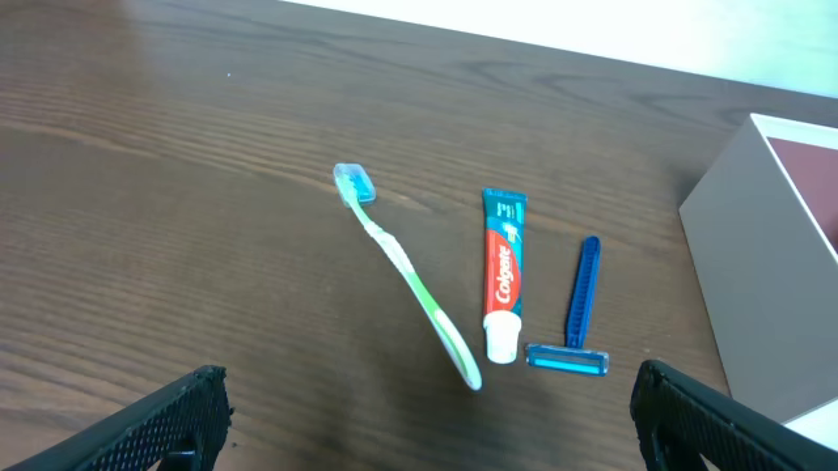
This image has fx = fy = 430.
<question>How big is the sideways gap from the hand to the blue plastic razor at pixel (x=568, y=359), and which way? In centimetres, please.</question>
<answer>Right: 8.4 centimetres.</answer>
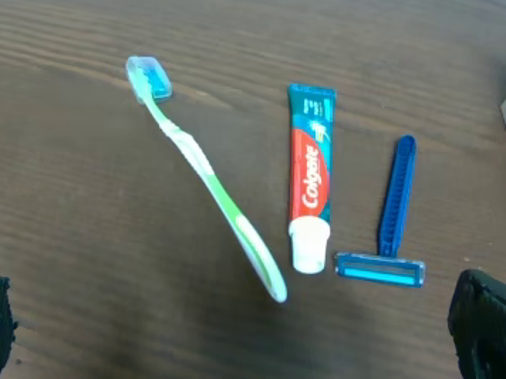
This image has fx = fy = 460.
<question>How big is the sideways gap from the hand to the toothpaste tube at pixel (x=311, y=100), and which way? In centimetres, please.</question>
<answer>Right: 6.2 centimetres.</answer>
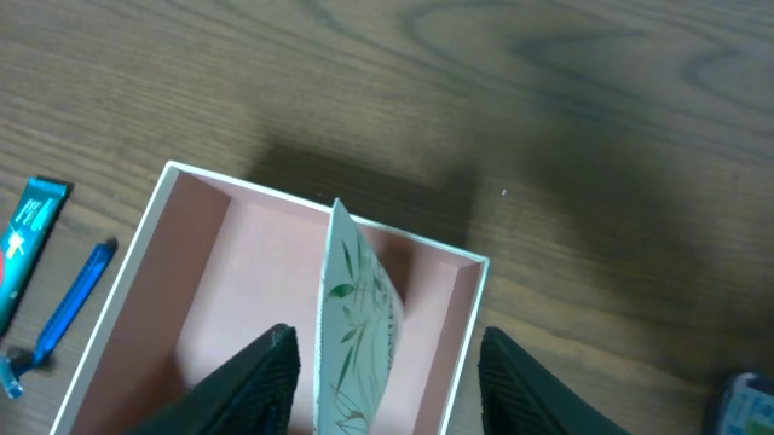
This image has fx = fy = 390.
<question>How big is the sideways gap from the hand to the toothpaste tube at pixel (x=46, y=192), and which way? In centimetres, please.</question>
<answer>Left: 26.8 centimetres.</answer>
